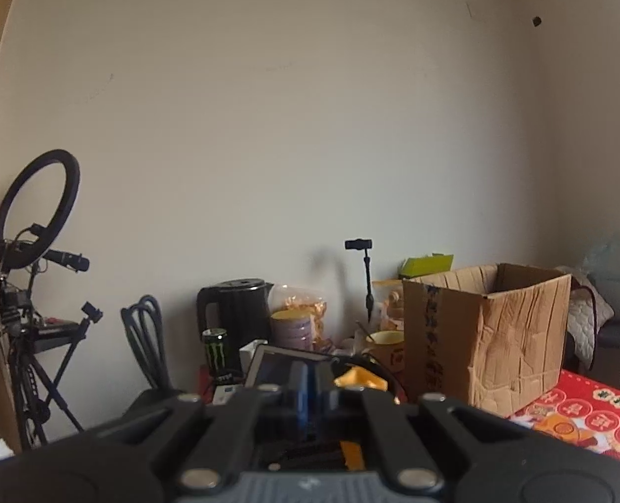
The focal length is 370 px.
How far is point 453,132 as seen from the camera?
1.237 m

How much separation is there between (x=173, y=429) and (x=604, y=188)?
170.8 cm

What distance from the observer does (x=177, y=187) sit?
979 mm

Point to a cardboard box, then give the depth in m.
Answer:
[486, 333], 0.528 m

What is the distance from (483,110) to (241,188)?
0.998 m

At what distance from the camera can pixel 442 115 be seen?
122.3 cm

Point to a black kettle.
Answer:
[238,309]

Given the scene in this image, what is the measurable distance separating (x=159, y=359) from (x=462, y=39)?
1587 millimetres

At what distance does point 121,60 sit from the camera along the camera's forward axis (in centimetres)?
91.3

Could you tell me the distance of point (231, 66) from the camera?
101.1 cm

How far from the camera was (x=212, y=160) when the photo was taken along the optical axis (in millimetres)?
1006

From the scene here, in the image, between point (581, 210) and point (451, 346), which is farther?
point (581, 210)

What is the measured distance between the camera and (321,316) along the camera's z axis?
1.060 m

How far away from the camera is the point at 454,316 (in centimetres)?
55.6

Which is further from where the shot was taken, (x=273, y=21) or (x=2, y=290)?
(x=273, y=21)

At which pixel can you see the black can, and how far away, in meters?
[220,351], 0.793 meters

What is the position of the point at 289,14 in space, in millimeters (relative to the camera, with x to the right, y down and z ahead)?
(-65, -806, 1056)

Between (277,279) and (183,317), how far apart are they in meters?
0.294

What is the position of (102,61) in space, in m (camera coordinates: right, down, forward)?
(-0.633, -0.606, 0.894)

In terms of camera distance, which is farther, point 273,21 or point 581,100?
point 581,100
